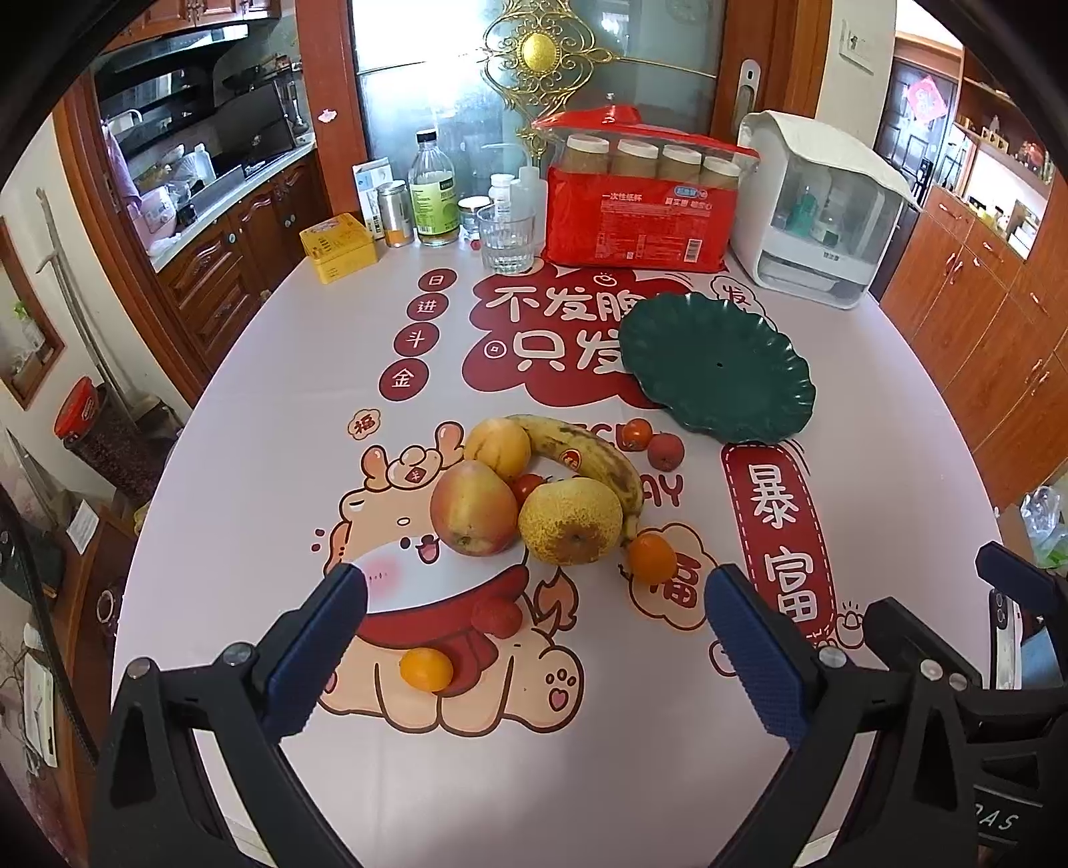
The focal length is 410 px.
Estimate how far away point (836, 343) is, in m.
0.49
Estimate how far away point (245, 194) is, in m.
1.08
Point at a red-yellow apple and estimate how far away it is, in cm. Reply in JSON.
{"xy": [473, 508], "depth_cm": 26.8}
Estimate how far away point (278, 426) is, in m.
0.39
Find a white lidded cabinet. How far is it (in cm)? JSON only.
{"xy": [820, 207], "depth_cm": 42.2}
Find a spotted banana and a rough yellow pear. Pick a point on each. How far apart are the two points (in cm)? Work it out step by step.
Spotted banana: at (587, 457), depth ≈ 33.1 cm
Rough yellow pear: at (571, 521), depth ≈ 26.3 cm
Offset across the image ≈ 4.5 cm
Depth offset = 33.1 - 26.3 = 6.8 cm
Straight-line distance = sqrt(offset across the image^2 + depth offset^2) = sqrt(4.5^2 + 6.8^2) = 8.2 cm
